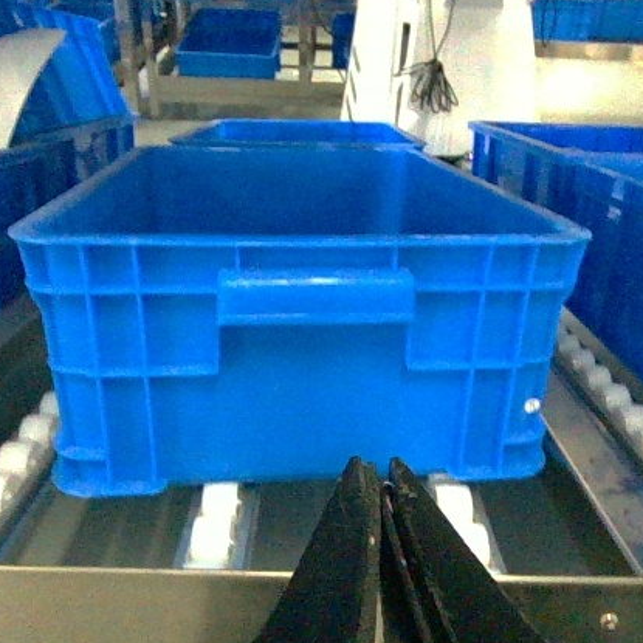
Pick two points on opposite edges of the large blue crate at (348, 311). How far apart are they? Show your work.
Actual size ≈ 29.1 cm
Endpoints: (43, 325), (563, 302)
Size in the image = sqrt((563 - 43)^2 + (325 - 302)^2) = 521 px
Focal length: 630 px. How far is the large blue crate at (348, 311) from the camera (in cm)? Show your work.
Depth = focal length * actual size / size in the image = 630 * 29.1 / 521 = 35.2 cm
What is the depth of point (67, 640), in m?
0.313
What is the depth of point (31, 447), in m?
0.439
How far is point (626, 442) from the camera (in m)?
0.489
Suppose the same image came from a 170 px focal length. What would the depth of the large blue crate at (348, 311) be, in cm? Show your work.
Depth = focal length * actual size / size in the image = 170 * 29.1 / 521 = 9.5 cm
